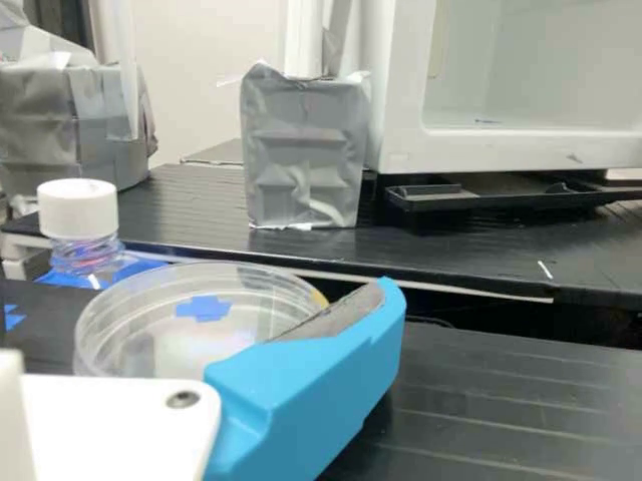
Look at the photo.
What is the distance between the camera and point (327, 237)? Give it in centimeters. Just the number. 33.2
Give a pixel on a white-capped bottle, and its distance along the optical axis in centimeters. (78, 213), 24.5 cm
